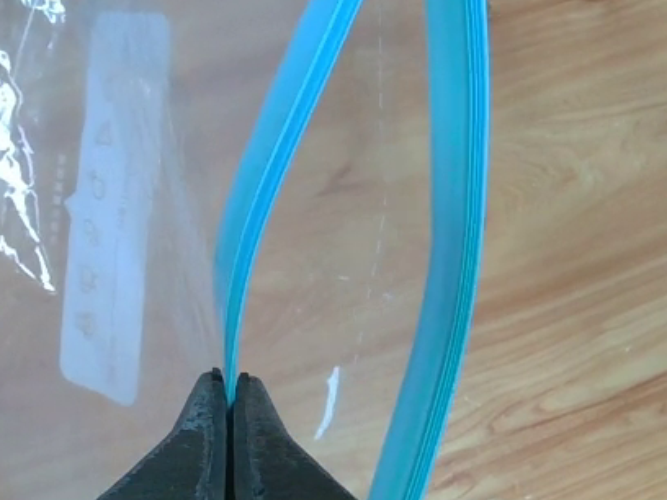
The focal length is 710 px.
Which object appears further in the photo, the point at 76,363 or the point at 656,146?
the point at 656,146

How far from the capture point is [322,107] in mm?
333

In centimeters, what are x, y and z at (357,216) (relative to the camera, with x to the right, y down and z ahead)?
(1.0, -1.5, 32.8)

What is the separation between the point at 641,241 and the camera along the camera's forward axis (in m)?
0.356

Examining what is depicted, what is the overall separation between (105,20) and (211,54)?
49mm

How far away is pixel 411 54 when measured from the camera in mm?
346

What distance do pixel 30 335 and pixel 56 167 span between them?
7.2 centimetres

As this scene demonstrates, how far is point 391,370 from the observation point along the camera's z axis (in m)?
0.319

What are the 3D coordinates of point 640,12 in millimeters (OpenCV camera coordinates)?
(147, -115, 376)

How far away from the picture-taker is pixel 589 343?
0.342m

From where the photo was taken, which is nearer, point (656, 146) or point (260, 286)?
point (260, 286)

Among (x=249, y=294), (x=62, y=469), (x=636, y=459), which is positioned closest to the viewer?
(x=62, y=469)

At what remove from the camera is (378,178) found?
333 mm

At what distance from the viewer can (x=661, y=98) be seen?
37.1 cm

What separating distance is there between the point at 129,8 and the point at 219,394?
0.793ft

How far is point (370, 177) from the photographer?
1.089 feet

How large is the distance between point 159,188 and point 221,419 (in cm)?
20.7
